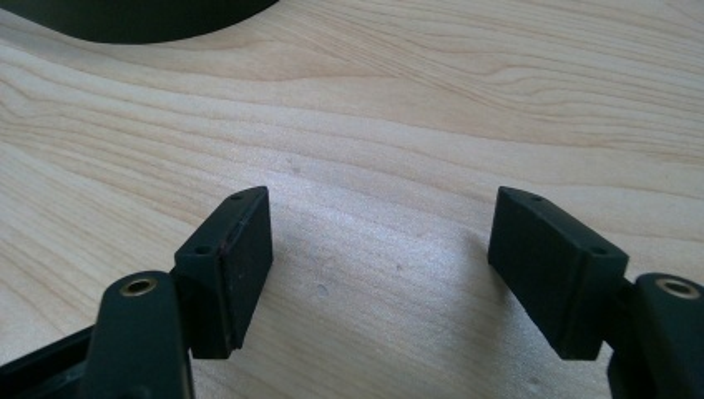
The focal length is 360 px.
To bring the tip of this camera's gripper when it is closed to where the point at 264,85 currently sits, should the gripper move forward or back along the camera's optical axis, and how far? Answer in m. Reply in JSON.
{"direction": "forward", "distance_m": 0.026}

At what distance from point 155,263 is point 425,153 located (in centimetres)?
9.1

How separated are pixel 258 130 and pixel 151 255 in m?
0.053

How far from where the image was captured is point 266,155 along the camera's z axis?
12.2cm

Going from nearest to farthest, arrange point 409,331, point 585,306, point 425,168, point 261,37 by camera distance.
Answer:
point 585,306 → point 409,331 → point 425,168 → point 261,37

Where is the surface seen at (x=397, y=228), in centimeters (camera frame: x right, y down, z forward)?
(1.4, 0.9, 10.9)

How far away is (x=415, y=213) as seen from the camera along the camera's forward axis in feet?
0.365

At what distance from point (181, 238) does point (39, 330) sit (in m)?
0.041

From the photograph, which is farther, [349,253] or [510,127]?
[510,127]

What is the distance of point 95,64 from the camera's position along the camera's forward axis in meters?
0.145

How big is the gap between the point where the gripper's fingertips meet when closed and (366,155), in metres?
0.024

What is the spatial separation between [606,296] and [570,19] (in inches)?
5.65

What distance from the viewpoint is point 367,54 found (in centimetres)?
14.6

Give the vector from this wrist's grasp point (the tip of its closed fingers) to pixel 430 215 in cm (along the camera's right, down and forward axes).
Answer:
(1.6, -0.2, -0.1)

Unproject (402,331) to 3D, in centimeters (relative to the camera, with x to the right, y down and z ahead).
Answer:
(1.3, 3.5, 9.5)

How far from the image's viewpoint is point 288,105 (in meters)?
0.133

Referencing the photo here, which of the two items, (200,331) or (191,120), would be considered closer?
(200,331)

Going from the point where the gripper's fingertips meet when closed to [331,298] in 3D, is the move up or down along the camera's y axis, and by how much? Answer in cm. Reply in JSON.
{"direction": "down", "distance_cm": 2.1}

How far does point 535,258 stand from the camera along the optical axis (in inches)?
2.92

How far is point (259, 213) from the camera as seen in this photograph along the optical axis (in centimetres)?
8.2

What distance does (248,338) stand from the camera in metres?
0.094

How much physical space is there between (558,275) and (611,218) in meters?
0.060

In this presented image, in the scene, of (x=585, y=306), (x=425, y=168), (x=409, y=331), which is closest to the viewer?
(x=585, y=306)

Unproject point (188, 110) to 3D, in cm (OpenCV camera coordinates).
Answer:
(-6.0, -3.3, 13.2)

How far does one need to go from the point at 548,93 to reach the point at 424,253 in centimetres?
8.2

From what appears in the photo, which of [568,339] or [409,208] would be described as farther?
[409,208]

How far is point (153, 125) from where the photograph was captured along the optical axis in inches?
5.08
